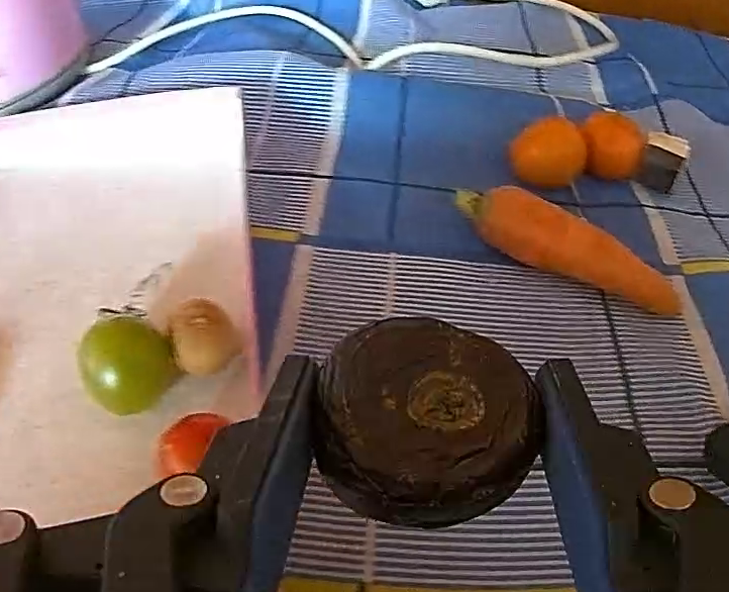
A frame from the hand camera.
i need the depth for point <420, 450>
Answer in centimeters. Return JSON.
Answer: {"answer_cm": 10.2}
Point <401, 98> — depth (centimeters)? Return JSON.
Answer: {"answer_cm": 34.1}
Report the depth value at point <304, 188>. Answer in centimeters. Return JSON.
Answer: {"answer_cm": 30.1}
